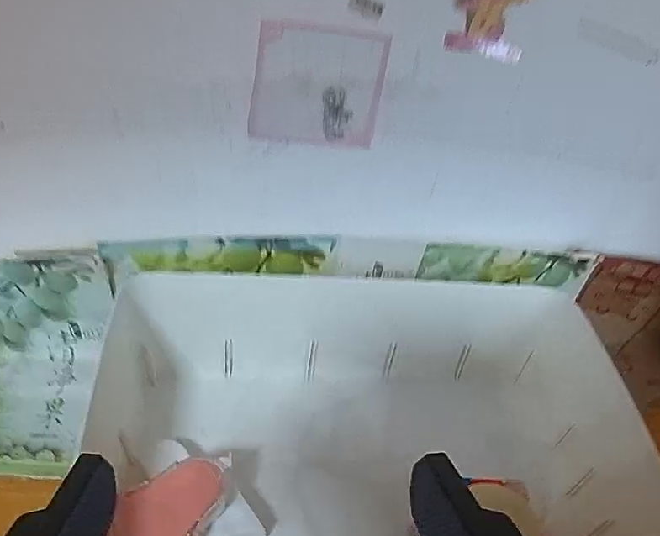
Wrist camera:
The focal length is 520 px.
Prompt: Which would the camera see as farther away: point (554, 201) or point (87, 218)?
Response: point (554, 201)

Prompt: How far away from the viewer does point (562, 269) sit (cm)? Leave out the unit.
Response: 37.9

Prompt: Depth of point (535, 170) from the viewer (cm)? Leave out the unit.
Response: 33.3

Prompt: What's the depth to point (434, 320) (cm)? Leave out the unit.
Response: 35.8

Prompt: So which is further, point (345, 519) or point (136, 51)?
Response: point (345, 519)

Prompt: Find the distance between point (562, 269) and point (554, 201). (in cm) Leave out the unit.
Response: 6.0

